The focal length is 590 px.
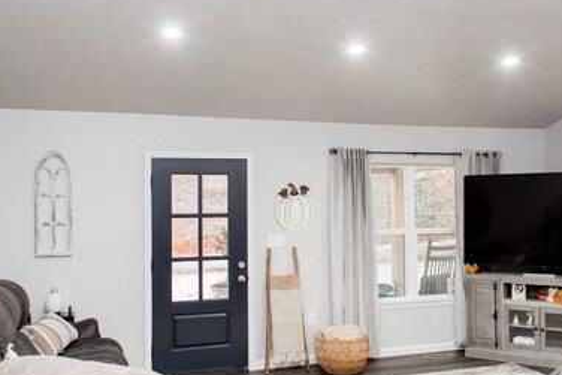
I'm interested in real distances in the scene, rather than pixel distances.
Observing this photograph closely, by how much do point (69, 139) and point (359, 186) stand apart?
8.98ft

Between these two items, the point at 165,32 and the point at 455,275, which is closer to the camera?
the point at 165,32

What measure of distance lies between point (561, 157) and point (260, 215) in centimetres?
344

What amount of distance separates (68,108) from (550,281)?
4746 millimetres

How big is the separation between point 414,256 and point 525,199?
4.21ft

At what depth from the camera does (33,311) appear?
5.16 metres

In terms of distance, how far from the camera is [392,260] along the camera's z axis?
6226 millimetres

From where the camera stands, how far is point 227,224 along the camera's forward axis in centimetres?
564

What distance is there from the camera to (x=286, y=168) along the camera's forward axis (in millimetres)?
5837

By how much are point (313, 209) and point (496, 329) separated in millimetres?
2222

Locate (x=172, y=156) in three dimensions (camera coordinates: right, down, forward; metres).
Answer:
(-0.99, -0.29, 5.53)

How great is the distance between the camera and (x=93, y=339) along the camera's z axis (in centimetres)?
457

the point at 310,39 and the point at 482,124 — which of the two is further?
the point at 482,124

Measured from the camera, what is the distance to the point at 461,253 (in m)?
6.25

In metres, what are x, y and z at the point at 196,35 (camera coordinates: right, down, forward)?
(-0.59, -1.08, 4.25)

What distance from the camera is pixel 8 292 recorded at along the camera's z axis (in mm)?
4330

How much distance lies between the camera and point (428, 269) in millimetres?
6286

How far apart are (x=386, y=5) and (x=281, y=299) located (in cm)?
295

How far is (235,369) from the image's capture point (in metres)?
5.59

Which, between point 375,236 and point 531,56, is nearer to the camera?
point 531,56

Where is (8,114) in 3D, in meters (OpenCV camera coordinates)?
(-2.31, -0.62, 5.22)
